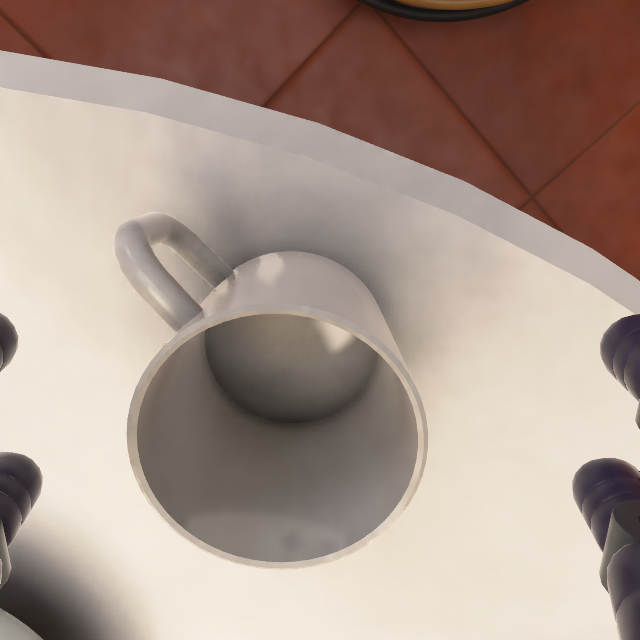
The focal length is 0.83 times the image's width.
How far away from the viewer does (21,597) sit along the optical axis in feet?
0.972

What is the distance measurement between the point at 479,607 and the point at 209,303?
0.243 m

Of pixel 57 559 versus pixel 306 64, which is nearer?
pixel 57 559

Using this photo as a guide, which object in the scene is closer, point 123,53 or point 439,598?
point 439,598

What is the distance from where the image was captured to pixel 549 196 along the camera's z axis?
98.2 cm

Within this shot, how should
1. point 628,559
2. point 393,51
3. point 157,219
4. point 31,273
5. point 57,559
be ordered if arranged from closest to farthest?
point 628,559 < point 157,219 < point 31,273 < point 57,559 < point 393,51

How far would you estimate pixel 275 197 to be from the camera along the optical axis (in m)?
0.231

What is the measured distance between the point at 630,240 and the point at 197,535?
106.5cm

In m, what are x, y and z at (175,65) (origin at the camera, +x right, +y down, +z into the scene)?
(-0.247, -0.435, 0.915)

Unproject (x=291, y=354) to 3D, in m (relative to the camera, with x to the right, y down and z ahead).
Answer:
(-0.013, 0.016, 0.246)

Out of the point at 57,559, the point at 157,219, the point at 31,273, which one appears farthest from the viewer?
the point at 57,559

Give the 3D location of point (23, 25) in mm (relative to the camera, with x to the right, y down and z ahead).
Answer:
(-497, -493, 896)

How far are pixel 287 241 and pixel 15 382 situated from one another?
148 mm

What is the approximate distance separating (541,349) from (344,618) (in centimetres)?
18.5

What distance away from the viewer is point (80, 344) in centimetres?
25.1

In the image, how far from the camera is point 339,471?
0.211 metres

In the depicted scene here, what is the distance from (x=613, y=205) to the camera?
987mm

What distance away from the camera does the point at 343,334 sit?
0.799 ft

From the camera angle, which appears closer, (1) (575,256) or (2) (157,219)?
(2) (157,219)

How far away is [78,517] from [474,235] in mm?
244

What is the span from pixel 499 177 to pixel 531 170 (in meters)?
0.058

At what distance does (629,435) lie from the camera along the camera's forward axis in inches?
10.48

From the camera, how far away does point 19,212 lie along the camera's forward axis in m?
0.233
